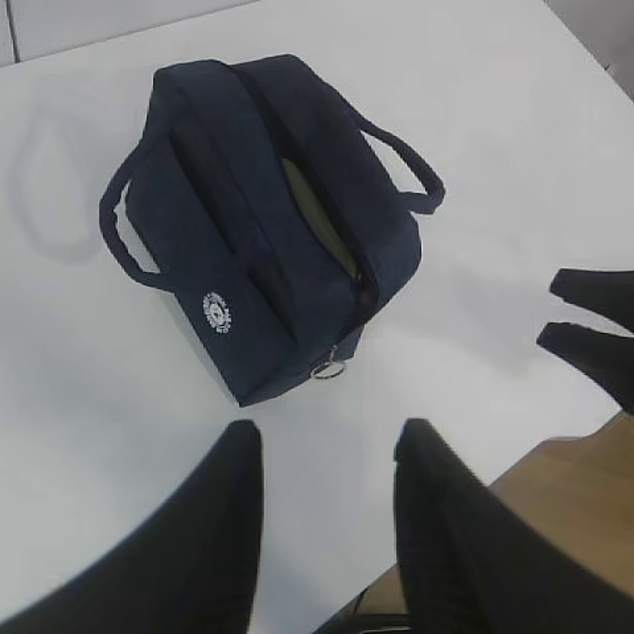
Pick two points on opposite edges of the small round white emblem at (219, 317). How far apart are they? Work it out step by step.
Physical size ≈ 3.3 cm
Endpoints: (207, 294), (226, 331)
Size in the image = sqrt((226 - 207)^2 + (331 - 294)^2) = 42 px
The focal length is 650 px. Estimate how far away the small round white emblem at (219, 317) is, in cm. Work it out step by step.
Distance from the camera = focal length * physical size / size in the image = 650 * 3.3 / 42 = 51.1 cm
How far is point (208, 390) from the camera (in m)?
0.56
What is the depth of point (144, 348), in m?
0.56
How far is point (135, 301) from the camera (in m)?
0.57
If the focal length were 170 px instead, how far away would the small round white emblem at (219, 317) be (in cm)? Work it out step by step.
Distance from the camera = focal length * physical size / size in the image = 170 * 3.3 / 42 = 13.4 cm
